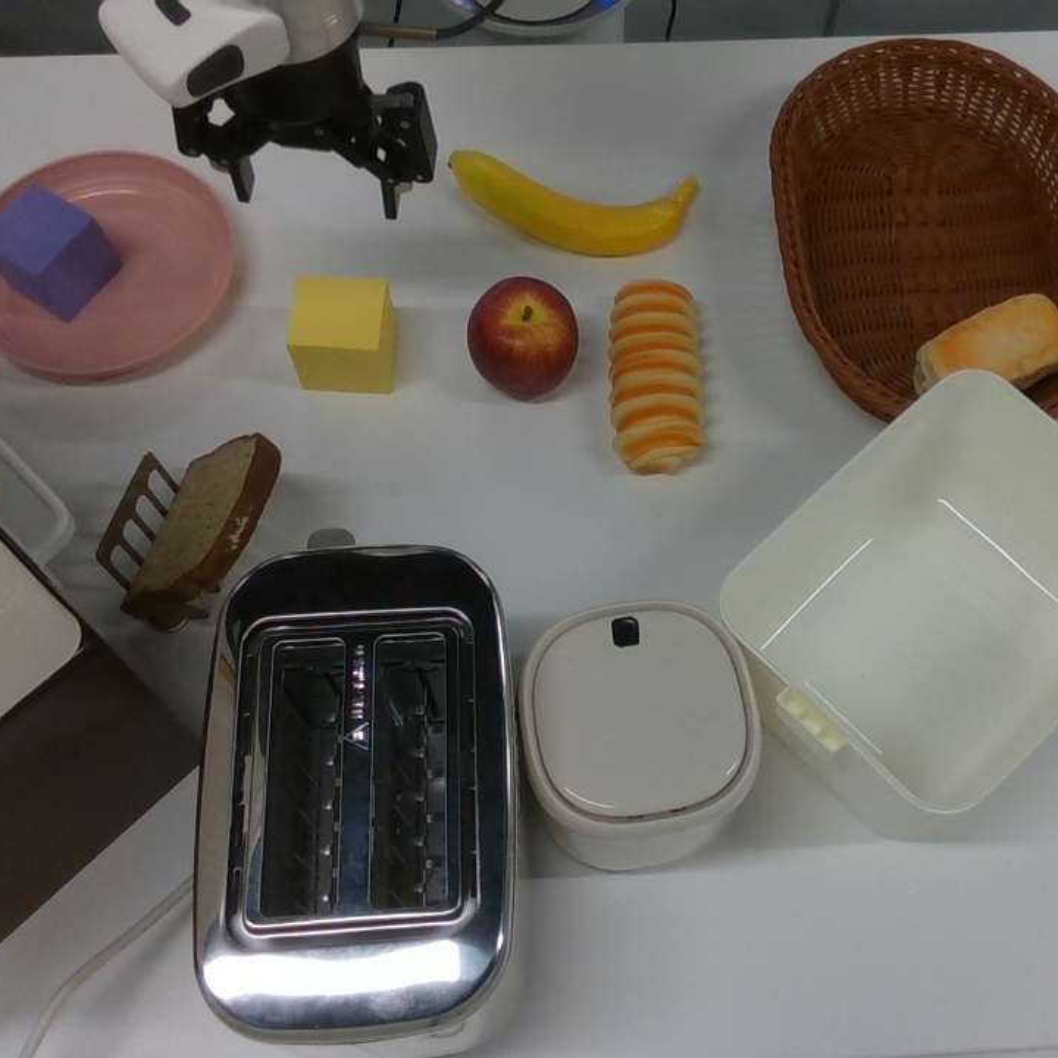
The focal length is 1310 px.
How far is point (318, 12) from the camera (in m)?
0.651
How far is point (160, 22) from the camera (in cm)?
63.7
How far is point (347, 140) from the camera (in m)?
0.767
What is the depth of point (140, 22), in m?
0.638
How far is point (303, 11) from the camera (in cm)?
64.5
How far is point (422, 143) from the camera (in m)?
0.775
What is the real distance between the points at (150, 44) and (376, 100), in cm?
14.7
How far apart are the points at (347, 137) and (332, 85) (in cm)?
5.8
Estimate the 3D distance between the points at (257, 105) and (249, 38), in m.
0.071
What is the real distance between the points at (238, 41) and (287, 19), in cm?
2.6
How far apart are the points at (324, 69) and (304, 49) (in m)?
0.028
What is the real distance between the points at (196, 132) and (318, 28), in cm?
15.1
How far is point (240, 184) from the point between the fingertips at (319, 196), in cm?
5.0
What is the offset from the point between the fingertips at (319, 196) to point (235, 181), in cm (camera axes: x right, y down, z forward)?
-4.6, -0.2, -2.7
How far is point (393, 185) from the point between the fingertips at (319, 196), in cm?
5.8
